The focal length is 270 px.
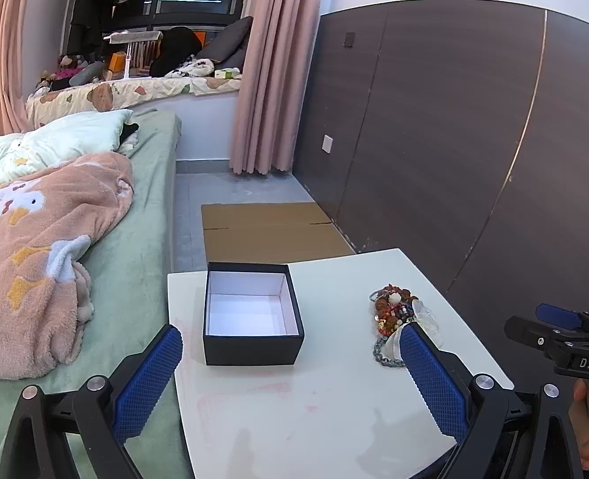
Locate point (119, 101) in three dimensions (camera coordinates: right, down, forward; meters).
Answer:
(-1.072, -0.867, 1.276)

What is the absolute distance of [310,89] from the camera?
1.62 meters

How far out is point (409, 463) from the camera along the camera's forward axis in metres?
0.20

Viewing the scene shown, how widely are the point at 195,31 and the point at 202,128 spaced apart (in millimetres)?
1191

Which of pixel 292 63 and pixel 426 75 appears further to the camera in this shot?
pixel 292 63

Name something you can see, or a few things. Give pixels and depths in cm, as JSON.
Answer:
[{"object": "white table", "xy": [281, 432], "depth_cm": 23.0}, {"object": "dark panelled wall", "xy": [490, 142], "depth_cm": 61.7}]

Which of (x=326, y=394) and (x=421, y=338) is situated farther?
(x=326, y=394)

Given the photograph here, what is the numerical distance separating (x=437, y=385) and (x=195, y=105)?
1819mm

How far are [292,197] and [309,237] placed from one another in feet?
1.37

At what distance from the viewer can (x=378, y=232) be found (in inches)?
45.39

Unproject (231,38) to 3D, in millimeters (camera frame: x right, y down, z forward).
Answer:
(-436, -1443, 1529)

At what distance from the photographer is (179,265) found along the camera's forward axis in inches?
40.65

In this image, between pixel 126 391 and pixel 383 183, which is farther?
pixel 383 183

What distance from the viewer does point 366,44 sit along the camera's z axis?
1058mm

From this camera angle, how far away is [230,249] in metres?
1.18

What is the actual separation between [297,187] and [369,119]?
789 millimetres

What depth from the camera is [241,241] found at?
1.23 meters

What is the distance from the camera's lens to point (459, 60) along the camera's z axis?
2.101 feet
